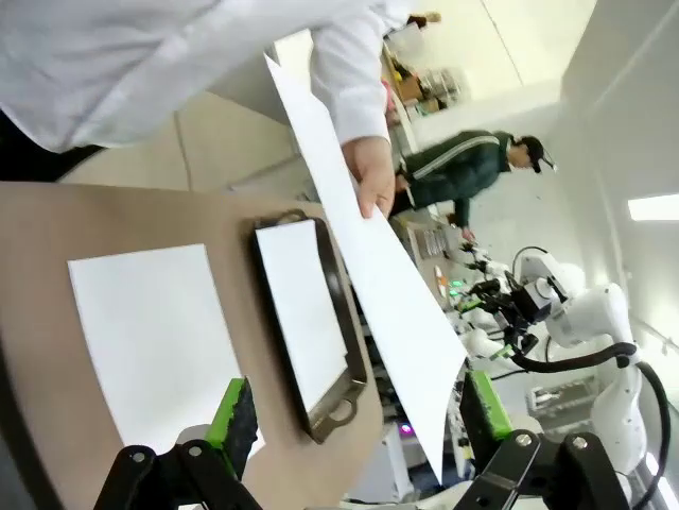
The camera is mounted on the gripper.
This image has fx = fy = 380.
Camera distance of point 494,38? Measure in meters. Approx. 3.939 m
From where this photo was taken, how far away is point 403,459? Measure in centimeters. Approx. 218.9 cm
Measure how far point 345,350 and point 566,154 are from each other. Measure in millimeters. Approx. 3890 mm
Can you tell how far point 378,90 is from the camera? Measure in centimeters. Approx. 45.0 cm
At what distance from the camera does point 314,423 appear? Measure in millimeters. Approx. 629 mm
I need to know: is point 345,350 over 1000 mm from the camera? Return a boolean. False
